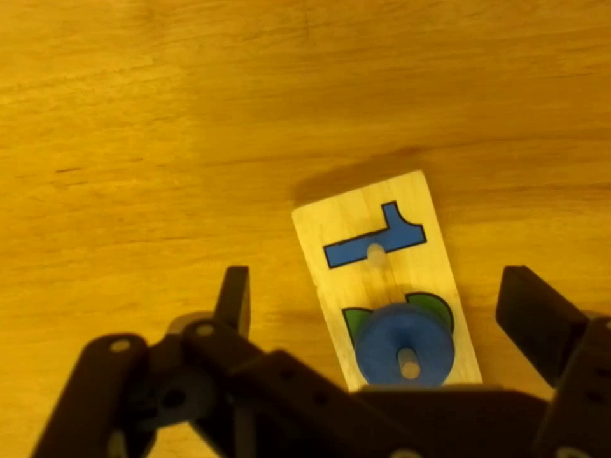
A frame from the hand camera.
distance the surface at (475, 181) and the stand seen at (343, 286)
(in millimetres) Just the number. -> 67
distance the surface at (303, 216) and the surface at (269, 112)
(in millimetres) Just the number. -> 45
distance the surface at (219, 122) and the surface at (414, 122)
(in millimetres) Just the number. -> 79
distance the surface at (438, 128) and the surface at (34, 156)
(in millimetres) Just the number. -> 171
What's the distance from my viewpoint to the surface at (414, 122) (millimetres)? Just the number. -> 185
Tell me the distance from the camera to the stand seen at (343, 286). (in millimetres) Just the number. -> 191
